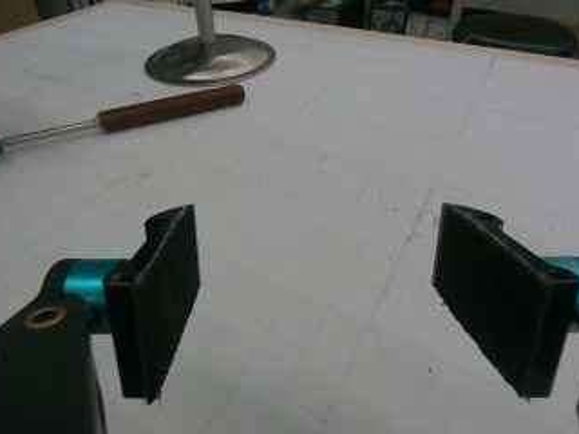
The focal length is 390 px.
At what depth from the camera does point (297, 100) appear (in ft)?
1.192

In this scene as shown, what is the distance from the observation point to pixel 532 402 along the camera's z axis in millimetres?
161

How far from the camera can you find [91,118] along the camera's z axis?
34.7 cm

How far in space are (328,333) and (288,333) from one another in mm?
19

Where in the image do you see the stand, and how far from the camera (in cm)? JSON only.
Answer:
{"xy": [210, 58], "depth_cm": 42.0}

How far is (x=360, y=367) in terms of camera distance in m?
0.172

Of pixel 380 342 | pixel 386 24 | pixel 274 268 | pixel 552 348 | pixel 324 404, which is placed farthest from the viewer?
pixel 386 24

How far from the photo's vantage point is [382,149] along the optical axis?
0.981 feet

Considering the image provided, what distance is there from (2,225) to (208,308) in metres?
0.156

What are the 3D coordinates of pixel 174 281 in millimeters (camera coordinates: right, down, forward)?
(-25, 14, 85)

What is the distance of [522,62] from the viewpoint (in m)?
0.417

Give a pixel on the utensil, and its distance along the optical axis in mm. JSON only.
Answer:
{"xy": [165, 107], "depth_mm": 333}

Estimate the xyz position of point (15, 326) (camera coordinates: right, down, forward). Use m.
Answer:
(-0.043, 0.017, 0.060)

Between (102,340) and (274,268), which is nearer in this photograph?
(102,340)

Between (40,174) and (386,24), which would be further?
(386,24)

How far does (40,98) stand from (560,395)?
461 mm

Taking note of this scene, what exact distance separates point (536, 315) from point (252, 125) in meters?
0.285

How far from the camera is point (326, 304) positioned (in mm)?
196

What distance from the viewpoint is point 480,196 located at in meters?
0.257
